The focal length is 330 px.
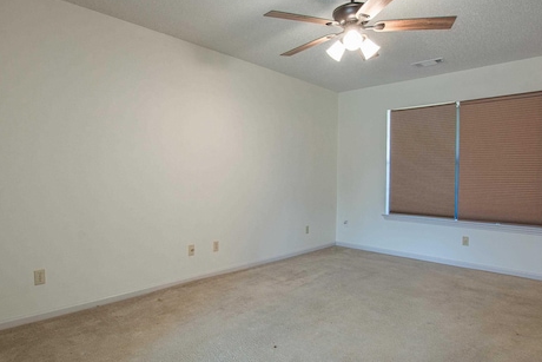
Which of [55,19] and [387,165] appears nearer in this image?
[55,19]

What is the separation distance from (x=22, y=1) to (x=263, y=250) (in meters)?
3.35

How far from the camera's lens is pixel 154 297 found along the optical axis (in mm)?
3028

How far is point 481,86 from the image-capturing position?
162 inches

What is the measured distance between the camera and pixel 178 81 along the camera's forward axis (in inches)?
132

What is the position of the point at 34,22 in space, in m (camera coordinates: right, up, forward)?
(-1.78, 1.19, 2.47)

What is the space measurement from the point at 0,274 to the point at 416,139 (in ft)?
15.6

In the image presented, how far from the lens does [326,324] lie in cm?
254

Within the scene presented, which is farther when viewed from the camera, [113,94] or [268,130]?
[268,130]

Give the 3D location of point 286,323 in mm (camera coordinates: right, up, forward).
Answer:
(119, -1088, 2549)

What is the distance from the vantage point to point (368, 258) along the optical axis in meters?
4.56

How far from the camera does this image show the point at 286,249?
15.0ft

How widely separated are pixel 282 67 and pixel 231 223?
2042 millimetres

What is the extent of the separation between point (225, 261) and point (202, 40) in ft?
7.86

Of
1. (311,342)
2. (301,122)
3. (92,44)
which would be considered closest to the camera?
(311,342)

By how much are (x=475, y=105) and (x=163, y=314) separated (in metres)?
4.24

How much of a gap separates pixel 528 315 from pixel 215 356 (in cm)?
256

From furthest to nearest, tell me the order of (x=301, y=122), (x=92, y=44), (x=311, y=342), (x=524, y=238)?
(x=301, y=122)
(x=524, y=238)
(x=92, y=44)
(x=311, y=342)

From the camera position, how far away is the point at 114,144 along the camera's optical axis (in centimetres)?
290

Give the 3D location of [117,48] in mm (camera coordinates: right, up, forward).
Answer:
(-1352, 1159, 2900)

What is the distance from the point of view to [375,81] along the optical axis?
477 centimetres

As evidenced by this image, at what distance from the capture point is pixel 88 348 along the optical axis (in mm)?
2129
